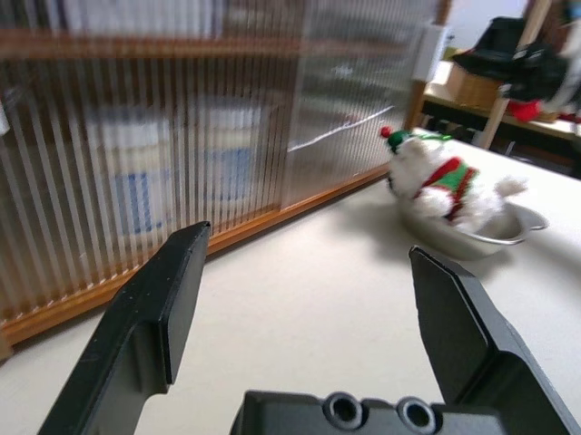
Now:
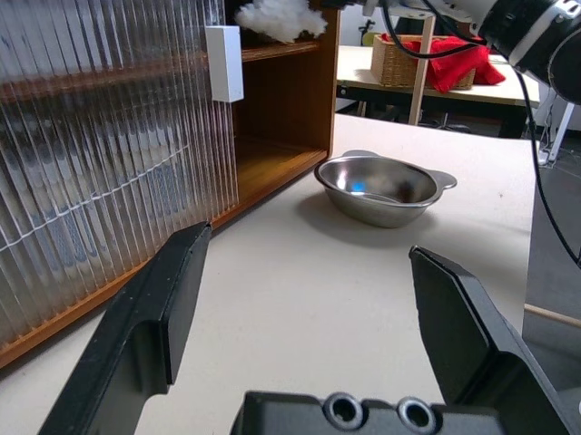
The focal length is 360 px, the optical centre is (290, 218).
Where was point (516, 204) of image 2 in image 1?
out of view
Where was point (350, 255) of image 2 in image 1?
hidden
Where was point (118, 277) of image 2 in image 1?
hidden
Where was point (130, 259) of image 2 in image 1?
hidden
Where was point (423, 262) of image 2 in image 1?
on the gripper
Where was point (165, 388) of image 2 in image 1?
on the gripper
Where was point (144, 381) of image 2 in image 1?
on the gripper
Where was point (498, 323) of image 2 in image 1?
on the gripper
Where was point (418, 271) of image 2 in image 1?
on the gripper
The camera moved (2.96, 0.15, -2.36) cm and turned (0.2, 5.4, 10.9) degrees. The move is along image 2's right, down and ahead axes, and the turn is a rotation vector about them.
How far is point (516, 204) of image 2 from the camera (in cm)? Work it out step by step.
In image 1: out of view, so can't triangulate
Estimated depth ~ 41.2 cm
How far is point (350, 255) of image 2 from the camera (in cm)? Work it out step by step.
In image 1: hidden, so can't triangulate
Estimated depth ~ 33.0 cm
